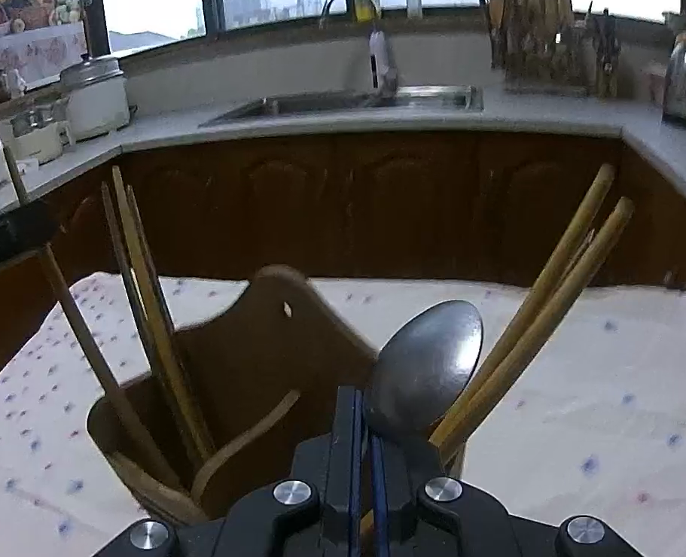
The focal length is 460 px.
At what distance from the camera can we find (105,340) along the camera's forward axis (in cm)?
44.7

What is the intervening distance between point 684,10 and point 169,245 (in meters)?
2.074

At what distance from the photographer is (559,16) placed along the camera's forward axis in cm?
121.1

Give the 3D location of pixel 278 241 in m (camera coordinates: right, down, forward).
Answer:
(-0.187, -0.106, 1.344)

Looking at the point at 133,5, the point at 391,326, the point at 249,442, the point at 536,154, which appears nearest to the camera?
the point at 249,442

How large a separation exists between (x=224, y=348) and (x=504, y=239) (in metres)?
1.075

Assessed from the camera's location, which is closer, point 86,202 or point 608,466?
point 608,466

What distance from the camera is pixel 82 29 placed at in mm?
1784

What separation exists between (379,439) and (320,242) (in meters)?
1.221

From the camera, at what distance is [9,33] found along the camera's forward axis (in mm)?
1379

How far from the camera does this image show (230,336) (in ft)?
0.637

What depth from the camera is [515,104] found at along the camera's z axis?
1149 mm

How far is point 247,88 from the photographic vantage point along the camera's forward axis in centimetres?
177.0

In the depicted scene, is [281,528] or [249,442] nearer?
[281,528]

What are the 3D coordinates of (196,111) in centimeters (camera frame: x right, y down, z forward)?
(-57.2, -64.5, 165.2)

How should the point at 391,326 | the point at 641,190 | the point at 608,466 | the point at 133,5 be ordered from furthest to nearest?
the point at 133,5 → the point at 641,190 → the point at 391,326 → the point at 608,466

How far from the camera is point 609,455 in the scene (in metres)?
0.263

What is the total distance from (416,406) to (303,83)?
179.6 cm

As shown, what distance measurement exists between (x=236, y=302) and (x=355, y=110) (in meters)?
1.179

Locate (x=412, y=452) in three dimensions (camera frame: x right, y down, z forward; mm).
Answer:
(14, 37, 92)

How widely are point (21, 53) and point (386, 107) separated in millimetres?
1612

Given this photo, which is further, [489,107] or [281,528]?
[489,107]

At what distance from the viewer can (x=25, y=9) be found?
143.0 centimetres
